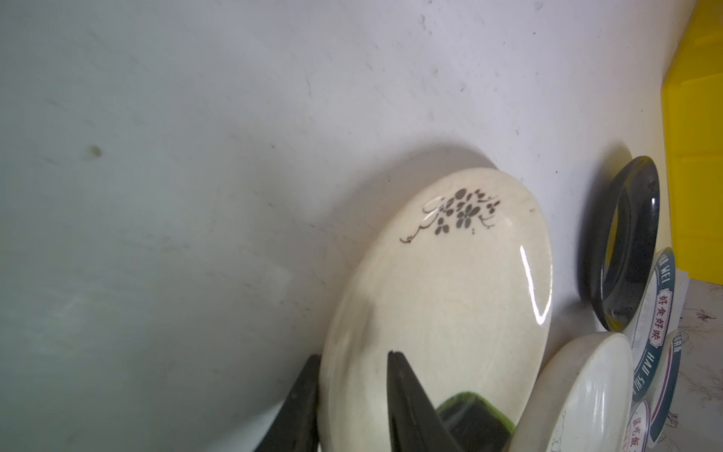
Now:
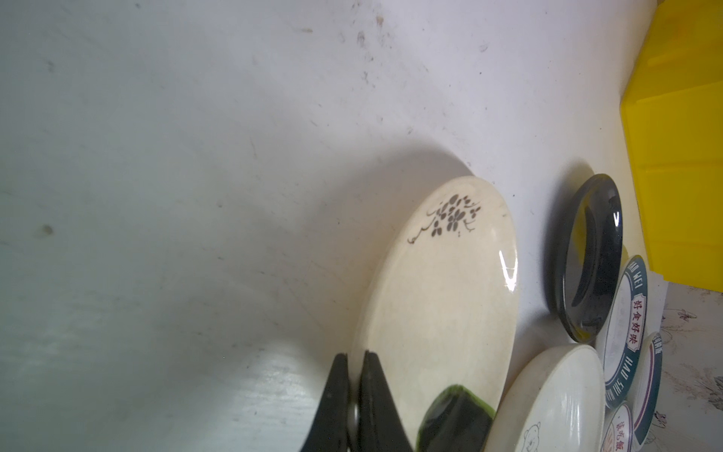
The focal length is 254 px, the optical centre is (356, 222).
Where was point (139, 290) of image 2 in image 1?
[189, 233]
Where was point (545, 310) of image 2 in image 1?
[576, 296]
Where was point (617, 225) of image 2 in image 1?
[653, 212]
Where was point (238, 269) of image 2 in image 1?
[288, 220]
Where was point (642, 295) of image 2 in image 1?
[668, 290]
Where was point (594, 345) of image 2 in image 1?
[625, 335]
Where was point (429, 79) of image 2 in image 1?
[483, 33]
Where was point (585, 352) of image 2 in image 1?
[618, 341]
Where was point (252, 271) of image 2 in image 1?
[302, 224]
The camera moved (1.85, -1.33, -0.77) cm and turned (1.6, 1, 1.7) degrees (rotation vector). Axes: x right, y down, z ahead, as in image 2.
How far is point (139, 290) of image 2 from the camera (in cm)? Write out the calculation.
In image 1: (189, 233)
Lens distortion: small
Corrected for the turn = (189, 233) rotated by (-1.6, -1, -1.7) degrees = (183, 245)
Shift in y = 245 − 290 = -45 px
Pixels from centre = 245 − 222 = 23 px
Depth = (focal length × move down − pixels from centre × move ahead) ÷ shift = (254 × (-1.33) − 23 × (-0.77)) ÷ (-45) = (-337.82 − (-17.71)) ÷ (-45) = -320.11 ÷ (-45) = 7.1 cm
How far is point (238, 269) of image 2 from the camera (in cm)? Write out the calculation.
In image 1: (288, 220)
Lens distortion: small
Corrected for the turn = (288, 220) rotated by (-1.6, -1, -1.7) degrees = (283, 229)
Shift in x = 283 − 238 = 45 px
Pixels from centre = 283 − 356 = -73 px
Depth = (focal length × move right − pixels from centre × move ahead) ÷ shift = (254 × 1.85 − (-73) × (-0.77)) ÷ 45 = (469.9 − 56.21) ÷ 45 = 413.69 ÷ 45 = 9.2 cm
